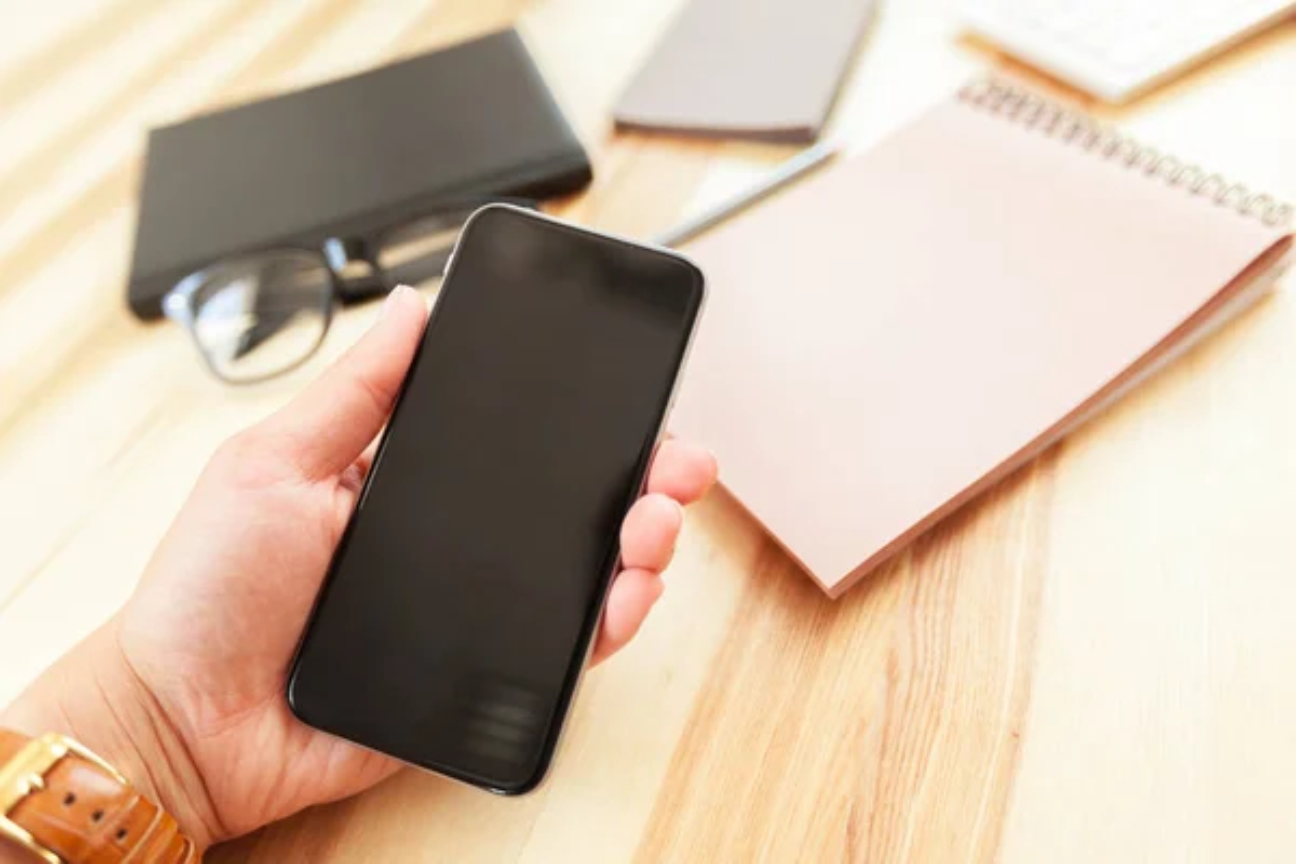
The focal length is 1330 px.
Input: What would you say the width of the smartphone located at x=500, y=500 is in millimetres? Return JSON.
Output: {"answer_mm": 70}
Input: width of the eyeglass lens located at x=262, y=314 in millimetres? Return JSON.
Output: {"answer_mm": 53}
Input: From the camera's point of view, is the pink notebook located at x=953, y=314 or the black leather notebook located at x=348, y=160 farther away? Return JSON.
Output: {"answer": "black leather notebook"}
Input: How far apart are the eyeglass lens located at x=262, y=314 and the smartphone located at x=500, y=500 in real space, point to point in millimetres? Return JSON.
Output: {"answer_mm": 152}
